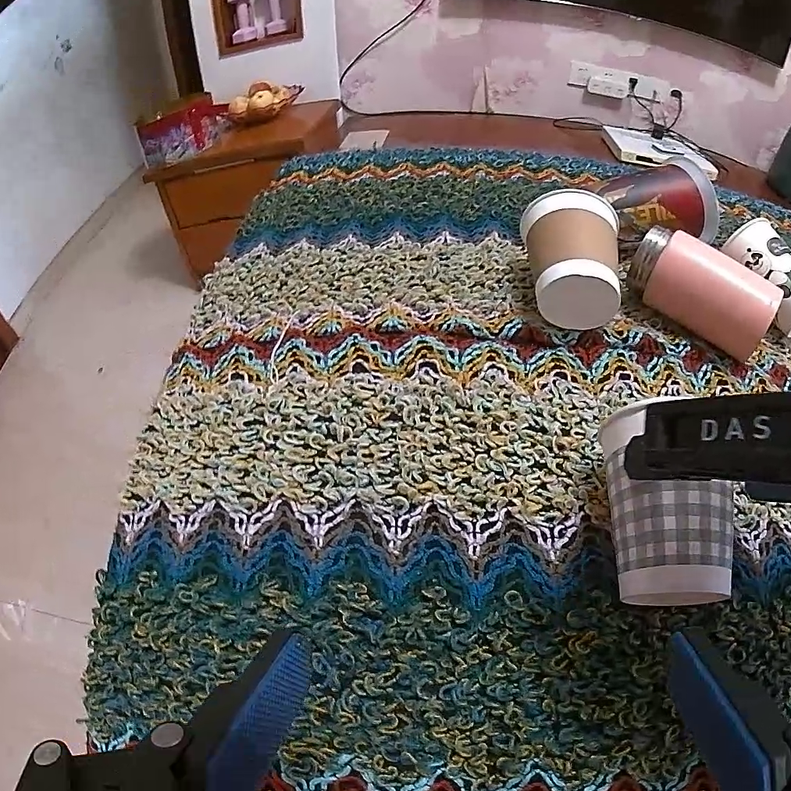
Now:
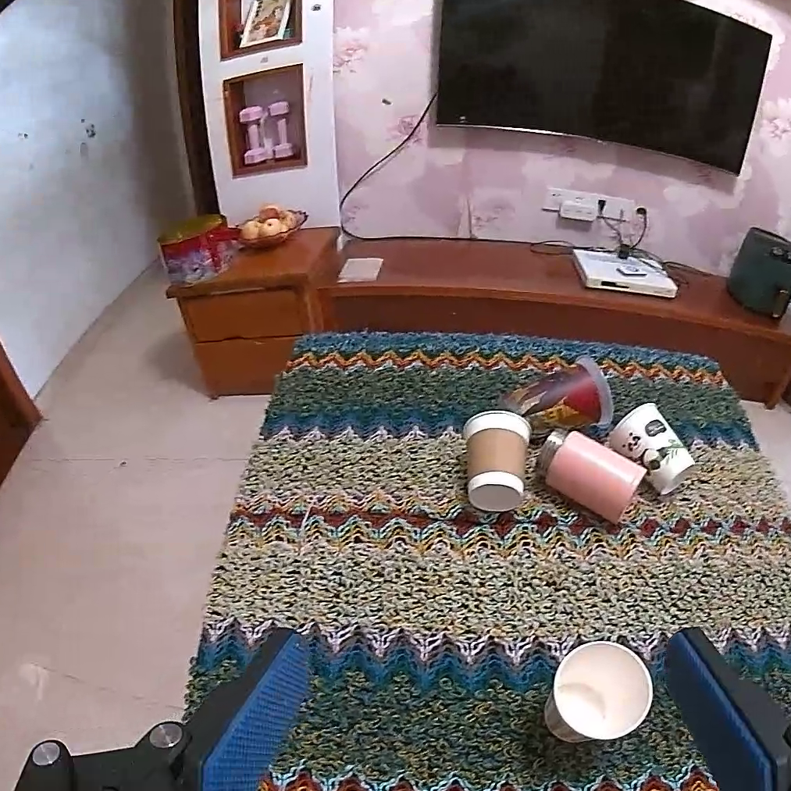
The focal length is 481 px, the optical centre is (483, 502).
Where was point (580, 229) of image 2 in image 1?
[610, 107]
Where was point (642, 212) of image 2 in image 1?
[676, 94]
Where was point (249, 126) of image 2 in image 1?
[238, 5]
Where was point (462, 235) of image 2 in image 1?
[478, 109]
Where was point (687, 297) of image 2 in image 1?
[728, 182]
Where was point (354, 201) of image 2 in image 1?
[356, 75]
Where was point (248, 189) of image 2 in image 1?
[237, 68]
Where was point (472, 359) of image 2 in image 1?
[516, 171]
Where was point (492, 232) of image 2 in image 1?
[511, 106]
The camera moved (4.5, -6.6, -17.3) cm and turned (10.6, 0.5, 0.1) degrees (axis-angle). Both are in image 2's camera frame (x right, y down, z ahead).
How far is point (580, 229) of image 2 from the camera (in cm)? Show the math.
Match in image 1: (610, 107)
Lens distortion: too large to triangulate
Depth ≈ 154.4 cm
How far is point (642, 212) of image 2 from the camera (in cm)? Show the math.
Match in image 1: (676, 94)
Lens distortion: too large to triangulate
Depth ≈ 146.0 cm
